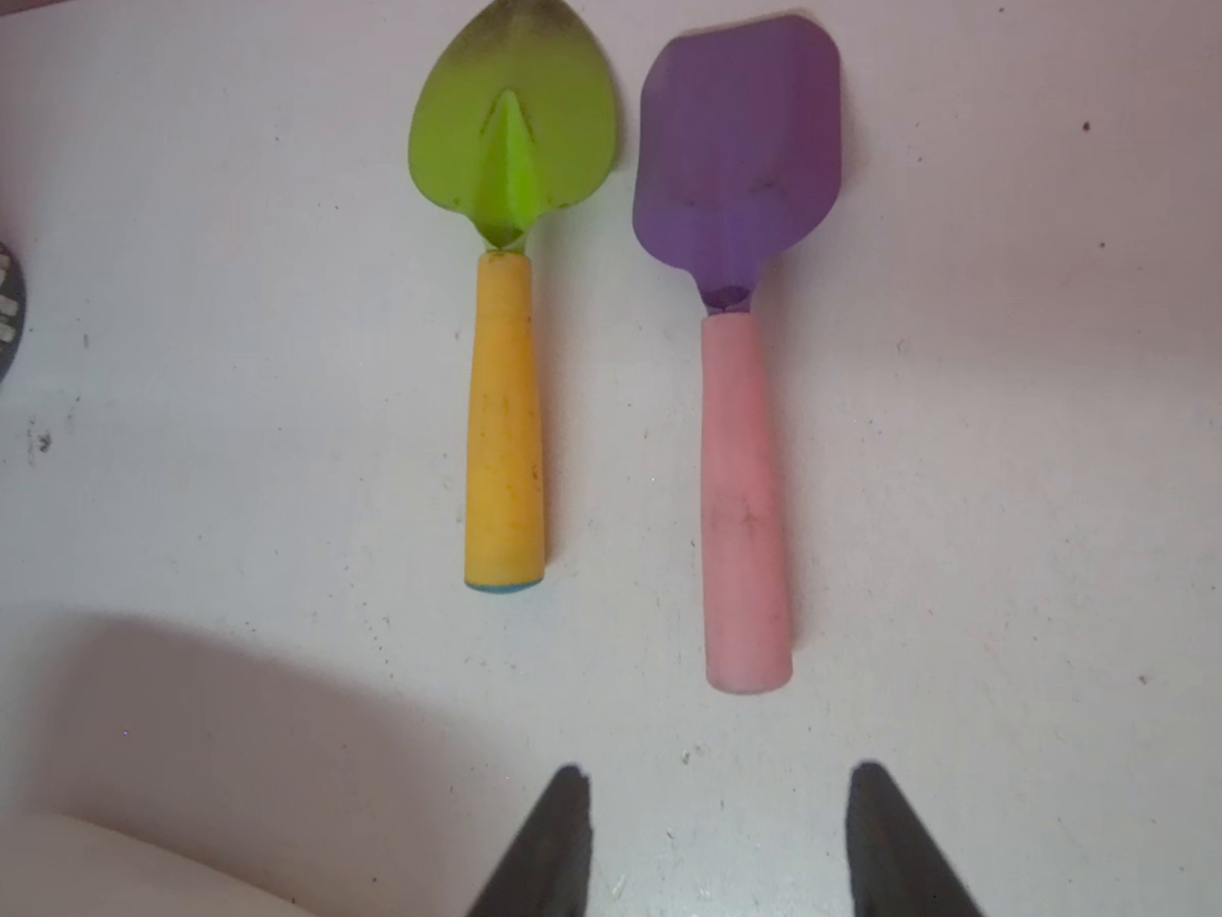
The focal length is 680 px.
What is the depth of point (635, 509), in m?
0.228
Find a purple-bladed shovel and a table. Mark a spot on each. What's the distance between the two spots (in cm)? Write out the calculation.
Purple-bladed shovel: pixel (744, 462), depth ≈ 19.5 cm
Table: pixel (1144, 442), depth ≈ 19.0 cm
Offset across the image ≈ 11.2 cm
Depth offset = 19.5 - 19.0 = 0.5 cm
Distance = √(offset across the image² + depth offset²) = √(11.2² + 0.5²) = 11.2 cm
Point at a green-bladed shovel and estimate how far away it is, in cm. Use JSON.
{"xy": [501, 399], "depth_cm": 21.8}
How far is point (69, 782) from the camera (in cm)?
27.8
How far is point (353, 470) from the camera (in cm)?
26.0
